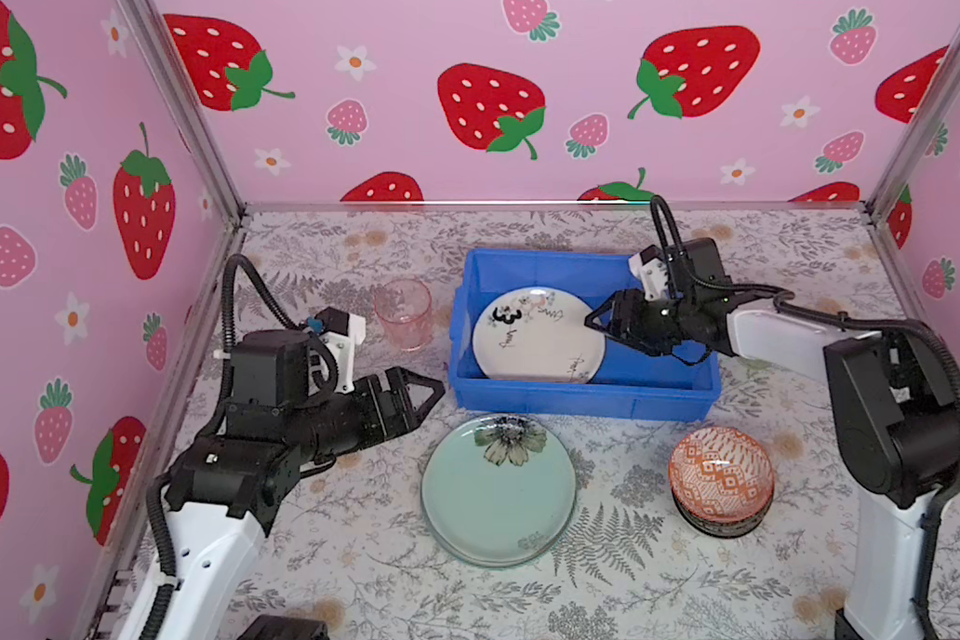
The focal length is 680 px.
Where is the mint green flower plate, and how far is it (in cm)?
(497, 491), 89.3 cm
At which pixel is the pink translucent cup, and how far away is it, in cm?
(406, 313), 108.9 cm
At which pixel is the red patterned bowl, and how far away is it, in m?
(723, 477), 0.839 m
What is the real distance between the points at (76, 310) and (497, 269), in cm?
56.5
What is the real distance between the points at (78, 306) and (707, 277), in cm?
78.0
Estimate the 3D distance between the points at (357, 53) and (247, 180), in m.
0.35
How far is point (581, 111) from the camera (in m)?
1.13
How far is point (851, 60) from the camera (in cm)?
105.7
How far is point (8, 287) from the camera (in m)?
0.74
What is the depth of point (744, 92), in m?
1.10
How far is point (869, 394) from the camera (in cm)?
55.1
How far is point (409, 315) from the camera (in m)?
1.08
